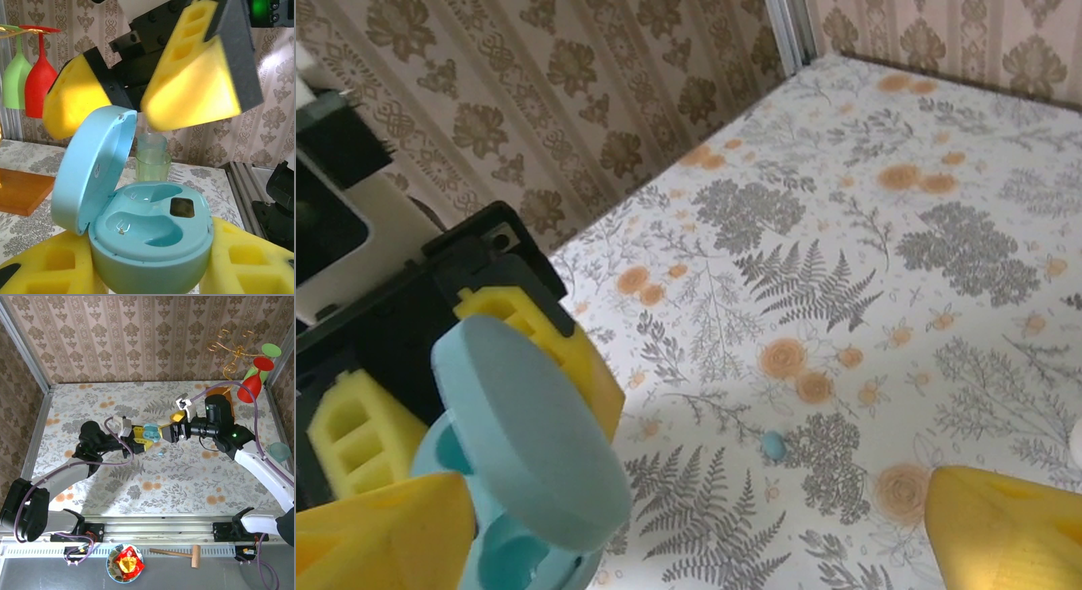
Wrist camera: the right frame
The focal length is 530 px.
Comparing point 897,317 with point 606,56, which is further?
point 606,56

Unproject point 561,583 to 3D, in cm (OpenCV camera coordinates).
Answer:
(-2.7, 6.1, 11.1)

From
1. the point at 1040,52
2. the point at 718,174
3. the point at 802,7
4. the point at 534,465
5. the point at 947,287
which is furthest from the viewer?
the point at 802,7

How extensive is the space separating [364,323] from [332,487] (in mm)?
50

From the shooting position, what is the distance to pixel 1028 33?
0.520 m

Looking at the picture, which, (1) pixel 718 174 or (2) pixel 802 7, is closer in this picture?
(1) pixel 718 174

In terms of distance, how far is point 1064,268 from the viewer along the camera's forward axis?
409 millimetres

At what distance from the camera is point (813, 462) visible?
38.8cm

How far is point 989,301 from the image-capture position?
16.36 inches

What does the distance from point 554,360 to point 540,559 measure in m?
0.053

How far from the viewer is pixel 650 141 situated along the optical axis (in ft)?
2.572

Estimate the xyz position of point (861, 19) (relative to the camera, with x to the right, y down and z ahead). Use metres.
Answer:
(0.229, -0.368, 0.696)

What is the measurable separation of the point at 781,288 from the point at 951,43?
0.368m

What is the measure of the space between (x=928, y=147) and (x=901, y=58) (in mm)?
196

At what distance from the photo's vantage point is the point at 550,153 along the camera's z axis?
2.343ft

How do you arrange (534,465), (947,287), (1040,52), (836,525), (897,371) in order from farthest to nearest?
(1040,52) > (947,287) > (897,371) > (836,525) > (534,465)

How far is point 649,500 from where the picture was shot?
16.51 inches

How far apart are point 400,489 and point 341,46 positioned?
0.633 meters

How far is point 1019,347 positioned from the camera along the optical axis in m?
0.383

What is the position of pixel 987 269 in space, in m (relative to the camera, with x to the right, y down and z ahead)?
(0.249, -0.021, 0.434)

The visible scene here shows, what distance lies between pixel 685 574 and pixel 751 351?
0.189m

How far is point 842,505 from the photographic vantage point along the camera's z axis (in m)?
0.361
